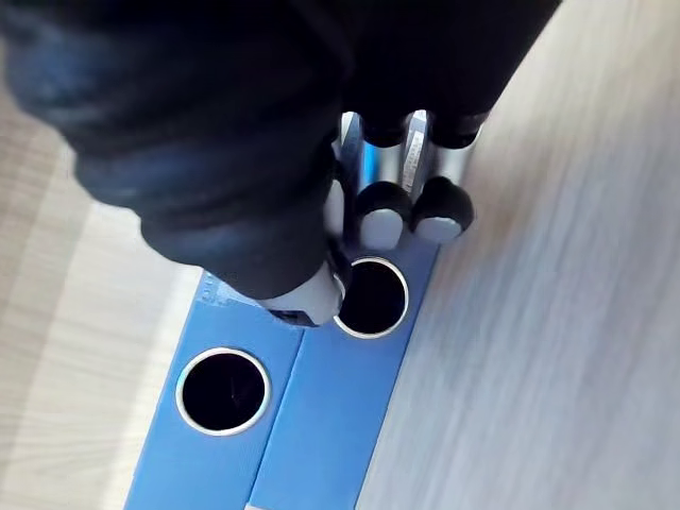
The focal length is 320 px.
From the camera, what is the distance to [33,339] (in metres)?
0.249

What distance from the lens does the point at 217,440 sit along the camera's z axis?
134 millimetres

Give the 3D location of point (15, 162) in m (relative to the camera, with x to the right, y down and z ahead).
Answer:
(-0.235, -0.080, 0.235)

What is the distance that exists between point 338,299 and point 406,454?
0.102 m

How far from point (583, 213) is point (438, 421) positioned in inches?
4.28

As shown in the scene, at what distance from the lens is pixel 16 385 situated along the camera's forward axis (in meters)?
0.247

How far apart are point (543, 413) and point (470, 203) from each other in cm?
9.0

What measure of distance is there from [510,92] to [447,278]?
3.59 inches

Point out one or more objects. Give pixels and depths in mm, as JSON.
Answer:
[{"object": "blue folder", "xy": [351, 394], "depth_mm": 142}]

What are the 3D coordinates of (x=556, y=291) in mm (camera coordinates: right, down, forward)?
(92, 9, 131)

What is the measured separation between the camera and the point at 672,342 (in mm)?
109

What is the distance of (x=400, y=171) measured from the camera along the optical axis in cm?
11.6

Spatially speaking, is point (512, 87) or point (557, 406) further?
point (512, 87)

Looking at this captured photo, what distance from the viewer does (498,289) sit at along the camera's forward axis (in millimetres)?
142

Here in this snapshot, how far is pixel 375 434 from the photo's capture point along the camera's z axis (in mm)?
145

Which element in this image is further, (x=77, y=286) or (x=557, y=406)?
(x=77, y=286)

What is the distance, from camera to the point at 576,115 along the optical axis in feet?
0.439

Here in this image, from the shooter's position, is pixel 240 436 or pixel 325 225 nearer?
pixel 325 225
